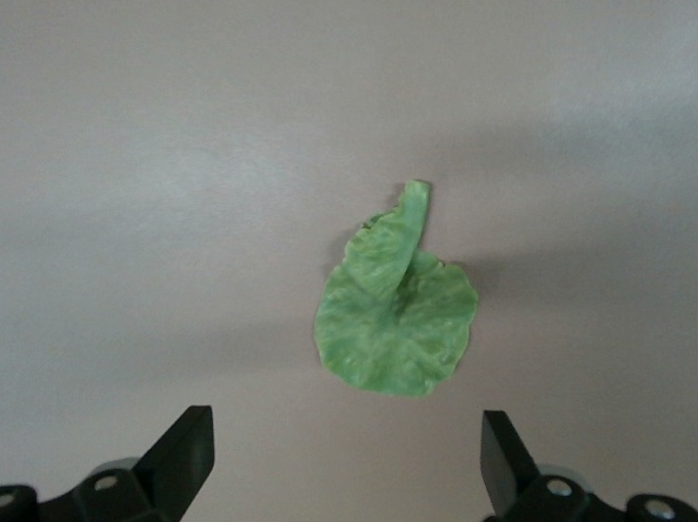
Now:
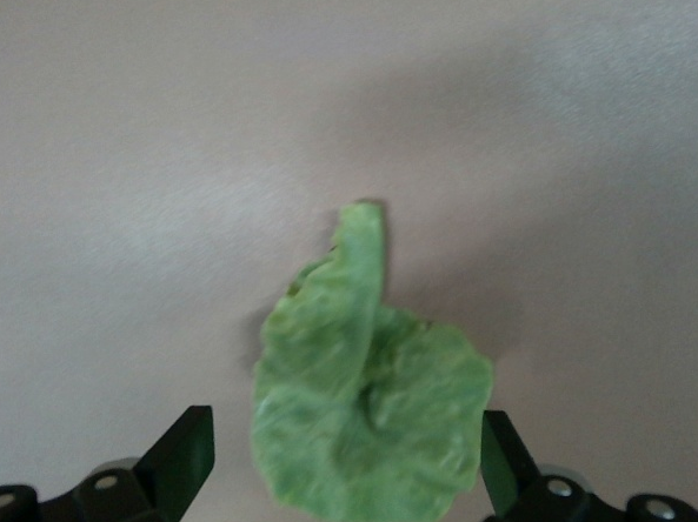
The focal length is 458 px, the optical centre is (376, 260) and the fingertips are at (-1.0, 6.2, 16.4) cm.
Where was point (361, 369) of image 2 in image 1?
[397, 285]
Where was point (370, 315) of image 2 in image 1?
[410, 251]
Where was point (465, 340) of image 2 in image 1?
[465, 276]
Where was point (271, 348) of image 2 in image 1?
[347, 258]
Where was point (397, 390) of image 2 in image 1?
[416, 303]
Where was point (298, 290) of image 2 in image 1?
[370, 227]
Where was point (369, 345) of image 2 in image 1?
[405, 270]
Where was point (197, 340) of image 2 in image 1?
[296, 249]
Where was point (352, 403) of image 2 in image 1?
[388, 305]
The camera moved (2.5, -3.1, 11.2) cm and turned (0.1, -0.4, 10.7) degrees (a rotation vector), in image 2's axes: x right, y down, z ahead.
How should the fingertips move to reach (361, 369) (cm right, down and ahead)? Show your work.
Match in image 1: (397, 285)
Lens distortion: small
Corrected for the turn = (397, 285) rotated by (-0.1, 0.4, -10.7) degrees = (405, 281)
Disparity in y = 281 − 369 = -88 px
Pixels from centre = 281 − 260 = 21 px
Depth = (focal length × move down − pixels from centre × move ahead) / disparity = (458 × (-3.1) − 21 × 11.2) / (-88) = (-1419.8 − 235.2) / (-88) = -1655 / (-88) = 18.8 cm
Right of the camera = (x − centre x) × depth / focal length = (361 − 376) × 18.8 / 458 = -0.6 cm
Down from the camera = (y − centre y) × depth / focal length = (369 − 260) × 18.8 / 458 = 4.5 cm
From the fingertips = (right, down, depth) − fingertips = (-0.6, 4.5, 18.8) − (-1.0, 6.2, 16.4) = (0.4, -1.7, 2.4) cm
Between the fingers? no
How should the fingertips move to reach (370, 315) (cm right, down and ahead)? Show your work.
Match in image 1: (410, 251)
Lens distortion: small
Corrected for the turn = (410, 251) rotated by (-0.1, 0.4, -10.7) degrees = (411, 245)
Disparity in y = 245 − 315 = -70 px
Pixels from centre = 245 − 260 = -15 px
Depth = (focal length × move down − pixels from centre × move ahead) / disparity = (458 × (-3.1) − (-15) × 11.2) / (-70) = (-1419.8 − (-168)) / (-70) = -1251.8 / (-70) = 17.9 cm
Right of the camera = (x − centre x) × depth / focal length = (370 − 376) × 17.9 / 458 = -0.2 cm
Down from the camera = (y − centre y) × depth / focal length = (315 − 260) × 17.9 / 458 = 2.1 cm
From the fingertips = (right, down, depth) − fingertips = (-0.2, 2.1, 17.9) − (-1.0, 6.2, 16.4) = (0.8, -4.1, 1.5) cm
Between the fingers? no
